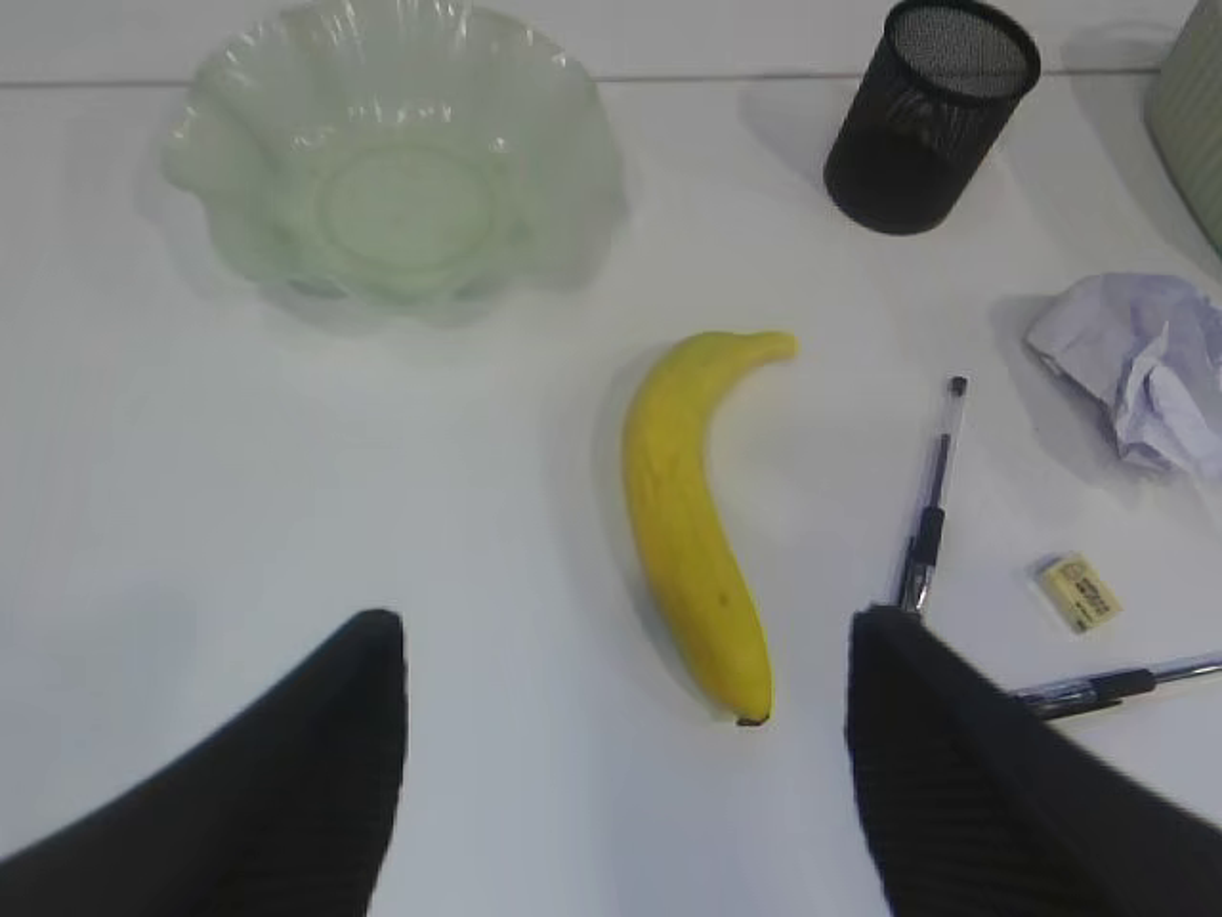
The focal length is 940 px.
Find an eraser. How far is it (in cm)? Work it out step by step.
Location: (1083, 600)
Opposite edges: (1056, 609), (1099, 576)
Apparent size = sqrt((1099 - 1056)^2 + (609 - 576)^2) = 54 px
Physical size ≈ 2.5 cm
Depth = focal length * physical size / apparent size = 940 * 2.5 / 54 = 43.5 cm
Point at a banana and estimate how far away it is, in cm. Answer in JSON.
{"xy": [694, 574], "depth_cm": 39.5}
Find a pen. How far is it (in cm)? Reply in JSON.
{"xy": [923, 545], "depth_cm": 44.6}
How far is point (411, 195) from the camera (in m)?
0.521
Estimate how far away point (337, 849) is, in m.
0.095
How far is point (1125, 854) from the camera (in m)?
0.067
